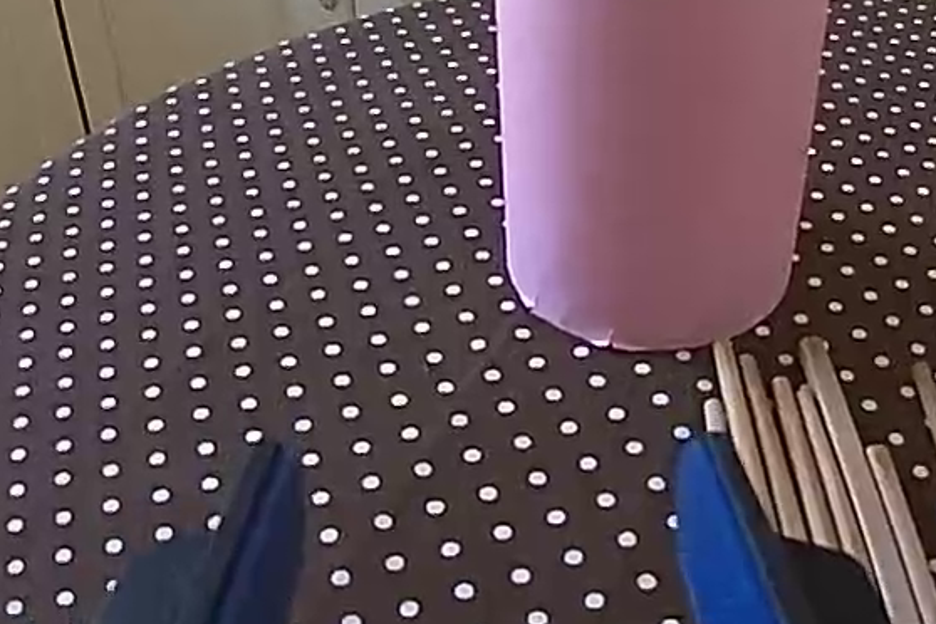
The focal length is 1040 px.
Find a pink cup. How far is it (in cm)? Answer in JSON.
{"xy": [656, 91], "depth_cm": 22.0}
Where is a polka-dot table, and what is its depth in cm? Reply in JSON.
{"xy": [225, 292], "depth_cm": 28.5}
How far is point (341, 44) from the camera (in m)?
0.417
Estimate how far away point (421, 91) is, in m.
0.378
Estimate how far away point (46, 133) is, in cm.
110.0
